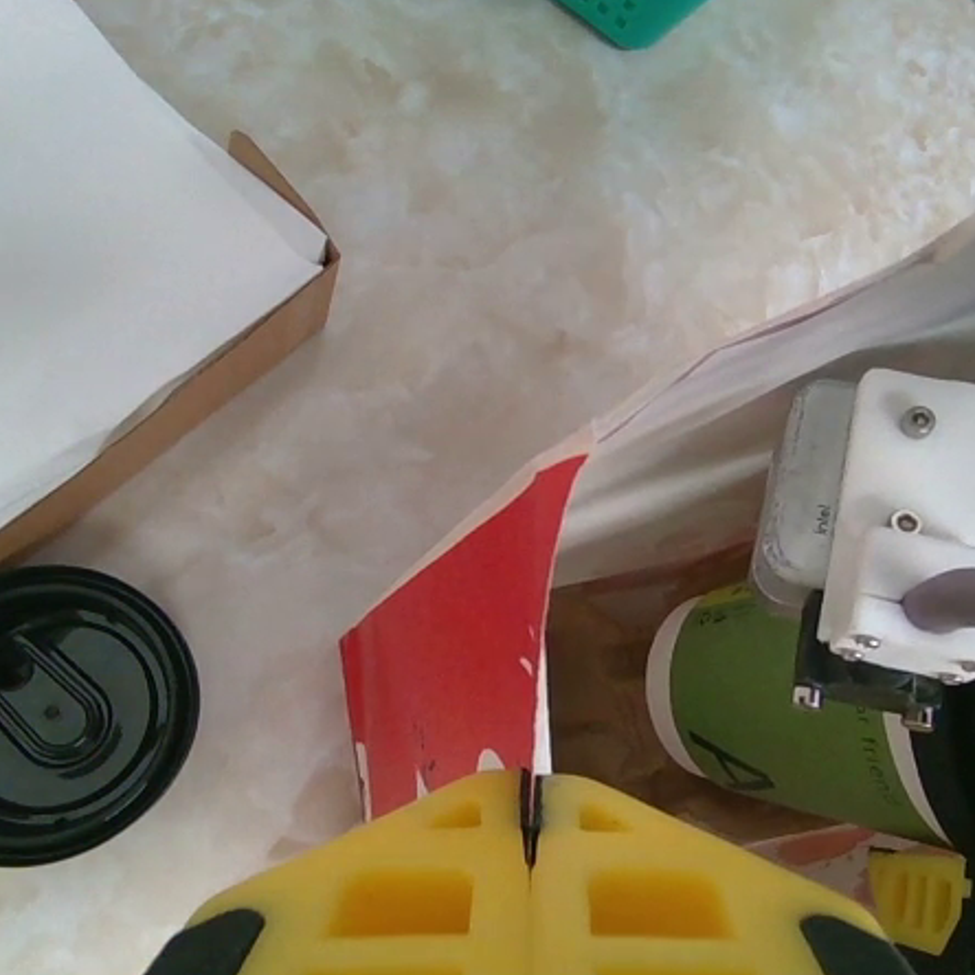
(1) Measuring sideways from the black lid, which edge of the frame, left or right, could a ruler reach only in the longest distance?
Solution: right
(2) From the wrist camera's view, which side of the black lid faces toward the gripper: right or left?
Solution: right
